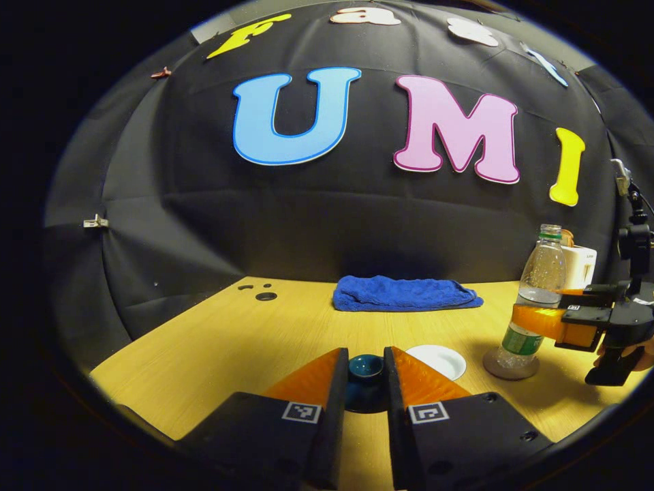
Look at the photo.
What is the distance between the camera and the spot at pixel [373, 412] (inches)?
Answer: 3.5 in
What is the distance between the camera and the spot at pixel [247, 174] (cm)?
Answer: 49.5 cm
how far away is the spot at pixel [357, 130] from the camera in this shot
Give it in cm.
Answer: 43.0 cm
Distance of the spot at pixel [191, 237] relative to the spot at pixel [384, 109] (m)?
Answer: 0.654 m
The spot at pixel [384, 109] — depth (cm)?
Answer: 40.1 cm
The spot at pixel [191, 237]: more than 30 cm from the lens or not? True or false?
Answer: True
